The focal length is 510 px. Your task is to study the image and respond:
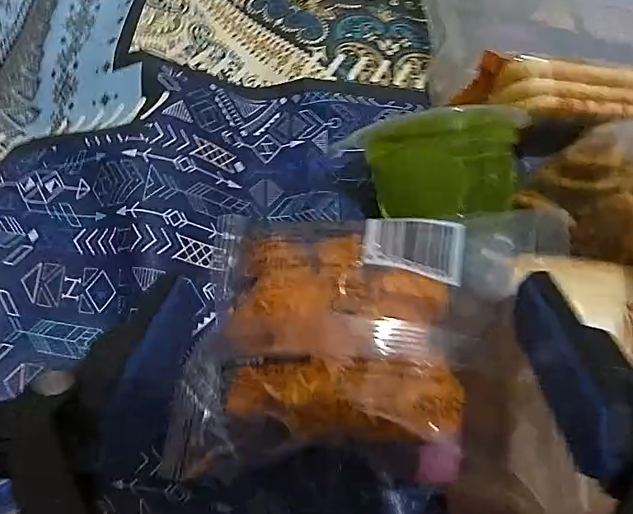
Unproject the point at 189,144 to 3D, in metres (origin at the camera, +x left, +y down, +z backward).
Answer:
(0.045, -0.038, -0.170)

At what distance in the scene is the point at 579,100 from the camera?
16.4cm

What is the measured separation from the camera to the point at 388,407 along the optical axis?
0.107 m

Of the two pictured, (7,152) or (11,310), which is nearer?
(11,310)

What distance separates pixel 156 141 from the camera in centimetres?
16.7

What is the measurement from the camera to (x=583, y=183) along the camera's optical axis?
5.66 inches

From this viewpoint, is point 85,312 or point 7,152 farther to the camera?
point 7,152

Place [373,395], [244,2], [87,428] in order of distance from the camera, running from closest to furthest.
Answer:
[87,428]
[373,395]
[244,2]

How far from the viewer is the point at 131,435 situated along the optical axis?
8.2 centimetres

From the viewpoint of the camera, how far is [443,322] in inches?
4.51

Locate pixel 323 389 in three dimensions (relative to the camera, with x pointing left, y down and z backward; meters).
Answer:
(-0.001, 0.029, -0.109)

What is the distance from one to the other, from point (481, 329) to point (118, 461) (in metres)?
0.082

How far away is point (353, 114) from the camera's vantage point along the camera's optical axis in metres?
0.193

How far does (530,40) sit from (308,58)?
0.093 meters

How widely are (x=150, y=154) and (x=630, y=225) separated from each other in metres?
0.155

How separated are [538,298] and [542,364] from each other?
0.57 inches

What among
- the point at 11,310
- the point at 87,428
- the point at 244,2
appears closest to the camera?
the point at 87,428

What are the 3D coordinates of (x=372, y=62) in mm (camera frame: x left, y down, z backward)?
(-24, -83, -206)

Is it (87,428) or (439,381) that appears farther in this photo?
(439,381)

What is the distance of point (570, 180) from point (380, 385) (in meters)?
0.094

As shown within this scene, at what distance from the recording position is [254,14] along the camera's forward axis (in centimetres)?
21.6

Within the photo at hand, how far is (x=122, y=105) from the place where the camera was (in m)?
0.175

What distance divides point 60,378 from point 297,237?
0.071 m
